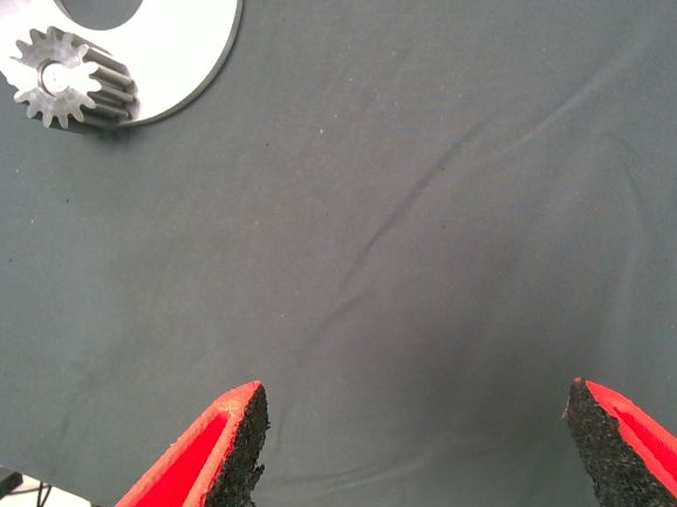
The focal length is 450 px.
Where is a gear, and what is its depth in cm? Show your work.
Pixel: (74, 79)
Opposite edges: (74, 35), (74, 117)
Span in pixels = 117 - 35 = 82 px
Actual span ≈ 3.4 cm
Depth = focal length × actual span / span in pixels = 450 × 3.4 / 82 = 18.7 cm
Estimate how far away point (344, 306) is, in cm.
24.4
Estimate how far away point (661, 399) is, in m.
0.24
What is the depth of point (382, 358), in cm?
24.8
